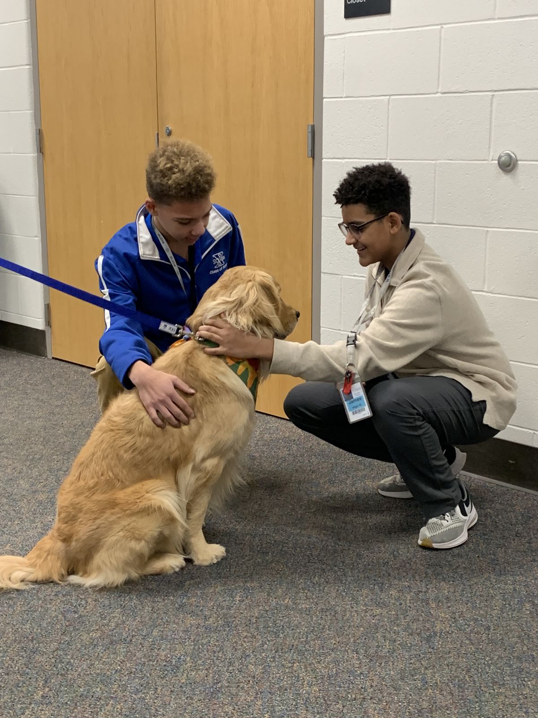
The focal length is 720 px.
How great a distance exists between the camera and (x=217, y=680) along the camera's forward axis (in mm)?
1663

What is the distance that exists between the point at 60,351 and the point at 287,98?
2.31 m

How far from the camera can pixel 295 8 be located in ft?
10.2

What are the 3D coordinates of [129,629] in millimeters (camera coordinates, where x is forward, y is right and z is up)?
(1867, -361, -701)

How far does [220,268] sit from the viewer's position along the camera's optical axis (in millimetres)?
2574

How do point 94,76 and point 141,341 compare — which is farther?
point 94,76

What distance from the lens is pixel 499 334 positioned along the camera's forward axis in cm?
271

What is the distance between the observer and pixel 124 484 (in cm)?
201

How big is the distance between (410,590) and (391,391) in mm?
593

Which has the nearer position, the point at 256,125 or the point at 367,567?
the point at 367,567

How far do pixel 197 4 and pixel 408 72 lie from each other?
126 cm

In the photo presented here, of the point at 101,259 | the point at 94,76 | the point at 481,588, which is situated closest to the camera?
the point at 481,588

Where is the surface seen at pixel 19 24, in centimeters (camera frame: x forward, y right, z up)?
(441, -153, 205)

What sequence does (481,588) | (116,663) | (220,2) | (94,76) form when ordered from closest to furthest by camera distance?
(116,663) < (481,588) < (220,2) < (94,76)

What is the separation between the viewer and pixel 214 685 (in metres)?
1.64

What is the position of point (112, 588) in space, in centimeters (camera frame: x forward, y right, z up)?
(205, -45, -65)

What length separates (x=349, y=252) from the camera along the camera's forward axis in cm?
314

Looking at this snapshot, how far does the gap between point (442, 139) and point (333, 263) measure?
73 cm

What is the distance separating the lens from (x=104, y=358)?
2.44 metres

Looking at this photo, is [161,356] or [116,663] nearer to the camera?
[116,663]

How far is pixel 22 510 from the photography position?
2.55 meters

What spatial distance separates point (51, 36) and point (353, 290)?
2558mm

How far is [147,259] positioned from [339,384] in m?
0.77
